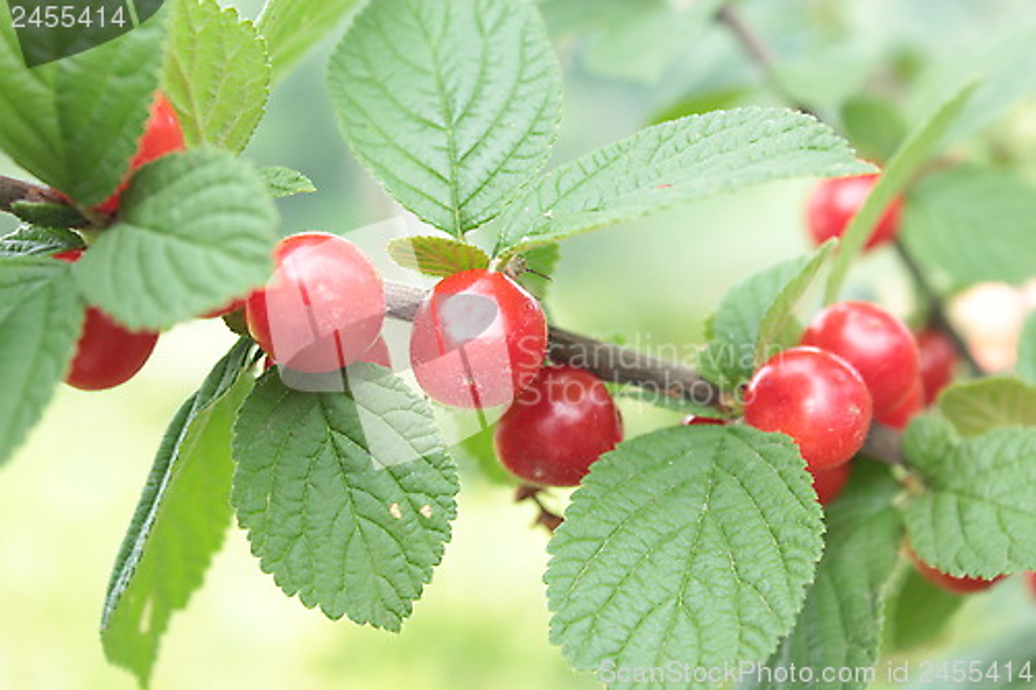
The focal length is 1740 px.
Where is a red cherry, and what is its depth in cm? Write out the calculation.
Location: (477, 340)
Endpoints: (432, 396), (521, 286)
Apparent size = sqrt((521 - 432)^2 + (396 - 286)^2) = 141 px
Actual size: about 1.3 cm
Distance = focal length * actual size / apparent size = 1740 * 1.3 / 141 = 16.0 cm
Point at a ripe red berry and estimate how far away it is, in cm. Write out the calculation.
Location: (318, 305)
Endpoints: (289, 367), (347, 241)
Apparent size = sqrt((347 - 289)^2 + (367 - 241)^2) = 139 px
Actual size: about 1.2 cm
Distance = focal length * actual size / apparent size = 1740 * 1.2 / 139 = 15.0 cm
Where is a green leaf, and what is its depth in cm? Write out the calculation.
Location: (672, 170)
Endpoints: (502, 220), (833, 133)
Apparent size = sqrt((833 - 502)^2 + (220 - 133)^2) = 342 px
Actual size: about 3.1 cm
Distance = focal length * actual size / apparent size = 1740 * 3.1 / 342 = 15.8 cm
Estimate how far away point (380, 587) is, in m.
0.157
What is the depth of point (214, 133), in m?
0.161
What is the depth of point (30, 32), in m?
0.143
